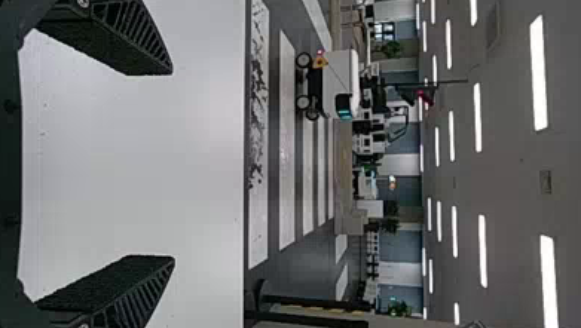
Operator: the depth at the ceiling @ (507, 171)?
Robot: 4.53 meters
Operator: Between the surface at (346, 164) and the surface at (480, 112), which is further from where the shot was taken?
Robot: the surface at (346, 164)
Operator: Is the surface at (412, 226) less than 5 meters out from the lens? (yes/no)
Robot: no
Operator: Depth reading at the surface at (327, 208)?
Robot: 5.81 meters
Operator: What's the range from the camera to the surface at (345, 5)?
Robot: 7.32 meters
